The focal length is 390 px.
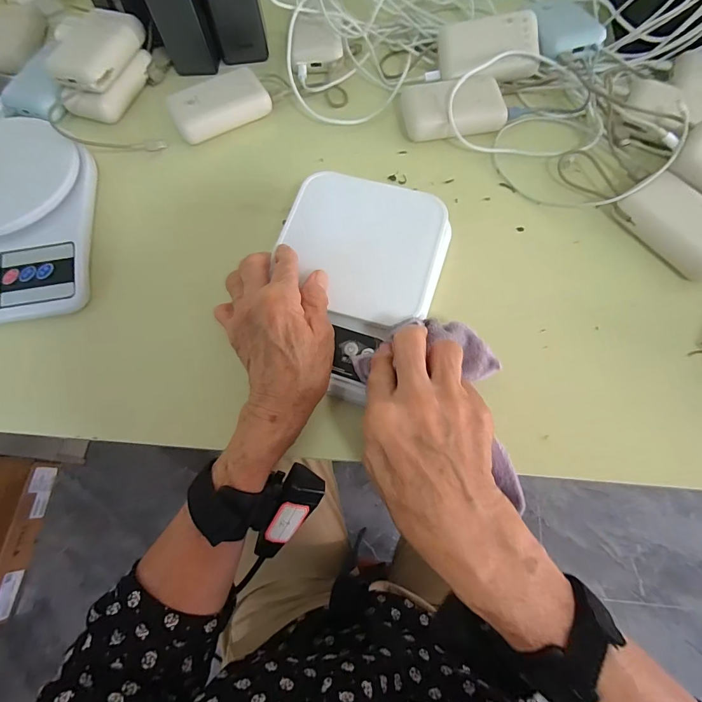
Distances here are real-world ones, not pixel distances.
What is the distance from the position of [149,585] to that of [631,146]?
0.577 meters

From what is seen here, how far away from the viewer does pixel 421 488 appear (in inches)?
8.49

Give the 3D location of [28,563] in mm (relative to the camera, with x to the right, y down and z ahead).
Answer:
(-807, 532, 964)

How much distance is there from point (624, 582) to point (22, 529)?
1428 millimetres

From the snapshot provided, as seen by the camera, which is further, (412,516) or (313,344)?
(313,344)

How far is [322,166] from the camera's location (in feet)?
1.344

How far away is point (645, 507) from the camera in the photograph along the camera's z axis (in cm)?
93.4

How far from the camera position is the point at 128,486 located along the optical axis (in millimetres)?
1031

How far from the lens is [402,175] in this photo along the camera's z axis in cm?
39.6

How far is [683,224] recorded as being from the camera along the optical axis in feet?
1.081

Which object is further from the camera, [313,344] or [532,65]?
[532,65]

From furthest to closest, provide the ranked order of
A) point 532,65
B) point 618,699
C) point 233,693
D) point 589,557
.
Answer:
point 589,557 > point 532,65 > point 233,693 > point 618,699

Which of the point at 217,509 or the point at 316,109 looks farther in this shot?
the point at 316,109

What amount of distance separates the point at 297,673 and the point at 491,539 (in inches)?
6.28

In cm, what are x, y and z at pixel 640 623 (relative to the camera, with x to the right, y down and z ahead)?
(63.4, 59.7, 84.5)

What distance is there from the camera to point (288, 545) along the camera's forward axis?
50.2 centimetres

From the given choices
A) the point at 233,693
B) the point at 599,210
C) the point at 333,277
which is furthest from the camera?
the point at 599,210

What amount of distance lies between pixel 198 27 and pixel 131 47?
0.264 feet

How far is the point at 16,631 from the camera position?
0.940 meters

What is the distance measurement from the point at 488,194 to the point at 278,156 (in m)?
0.232

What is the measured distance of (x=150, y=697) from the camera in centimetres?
23.9

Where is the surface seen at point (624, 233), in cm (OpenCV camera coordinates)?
(25.1, -10.8, 35.4)

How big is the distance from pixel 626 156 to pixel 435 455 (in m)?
0.377
